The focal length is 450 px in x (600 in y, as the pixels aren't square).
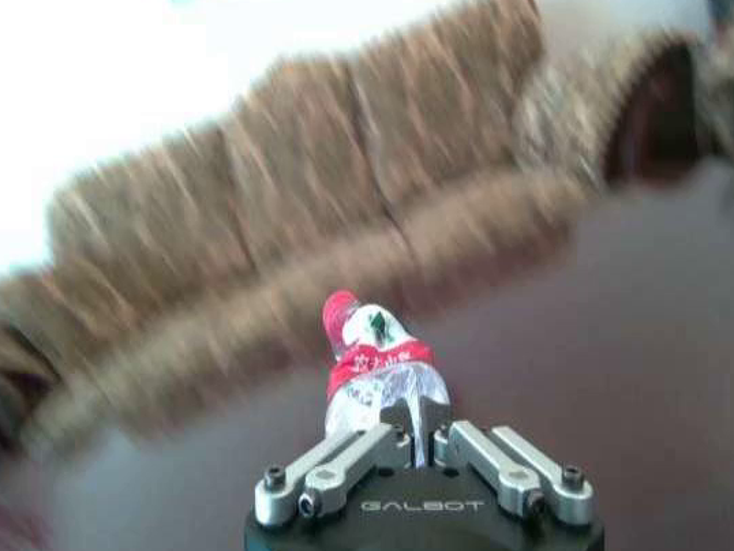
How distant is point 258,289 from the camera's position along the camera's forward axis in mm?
1456

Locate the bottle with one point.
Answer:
[377,381]

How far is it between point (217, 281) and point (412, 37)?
1.005 meters

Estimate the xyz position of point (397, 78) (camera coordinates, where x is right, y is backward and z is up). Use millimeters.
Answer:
(118, -1651, 553)

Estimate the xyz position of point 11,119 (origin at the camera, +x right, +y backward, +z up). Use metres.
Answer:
(-1.488, -1.909, 0.492)

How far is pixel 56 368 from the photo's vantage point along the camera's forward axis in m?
1.288

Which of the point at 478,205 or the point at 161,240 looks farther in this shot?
the point at 161,240

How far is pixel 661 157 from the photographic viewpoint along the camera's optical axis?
45.41 inches

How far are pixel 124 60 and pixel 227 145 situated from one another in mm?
596

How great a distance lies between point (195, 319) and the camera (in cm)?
143.8

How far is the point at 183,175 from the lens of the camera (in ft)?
5.539

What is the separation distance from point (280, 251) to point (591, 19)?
61.22 inches

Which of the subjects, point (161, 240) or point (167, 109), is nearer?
point (161, 240)

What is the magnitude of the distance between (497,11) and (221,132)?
3.613ft

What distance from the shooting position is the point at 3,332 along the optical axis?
1.299 metres

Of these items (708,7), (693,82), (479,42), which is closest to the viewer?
(693,82)

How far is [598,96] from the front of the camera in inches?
45.04

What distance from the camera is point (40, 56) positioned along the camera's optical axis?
187.4 cm
